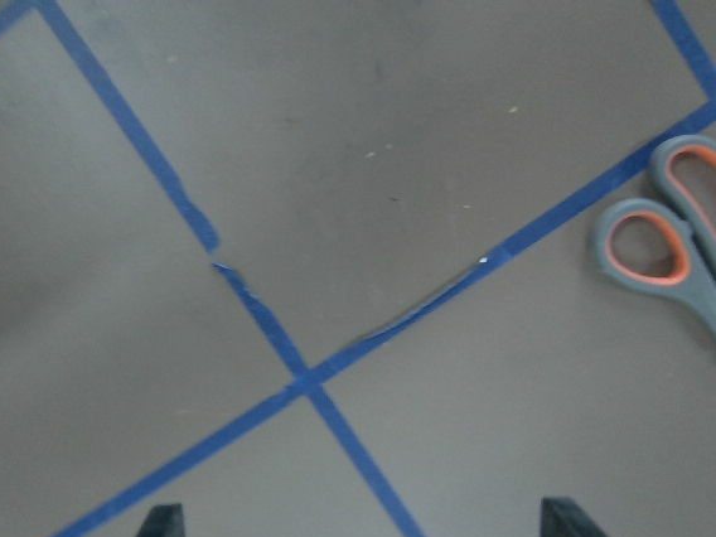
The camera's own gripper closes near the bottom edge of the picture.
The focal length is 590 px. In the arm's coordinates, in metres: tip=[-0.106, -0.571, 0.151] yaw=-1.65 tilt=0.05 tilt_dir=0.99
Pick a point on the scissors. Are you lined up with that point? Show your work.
Scissors: at (683, 223)
Spot straight below the gripper: (354, 393)
Error right in the picture ≈ 0.156 m
Error up in the picture ≈ 0.084 m
Picture right, in the arm's axes = (cos(yaw), sin(yaw)) = (cos(-1.65), sin(-1.65)) = (-0.079, -0.997)
Picture up, in the arm's axes = (-sin(yaw), cos(yaw)) = (0.997, -0.079)
Move = error right × picture right + error up × picture up = 0.156 × (-0.079, -0.997) + 0.084 × (0.997, -0.079) = (0.071, -0.162) m
Target = tip + move = (-0.106, -0.571) + (0.071, -0.162) = (-0.035, -0.733) m
Distance to move = √(0.071² + (-0.162)²) = 0.177 m
Lined up (within 0.02 m)? 0.177 ≥ 0.02, so no
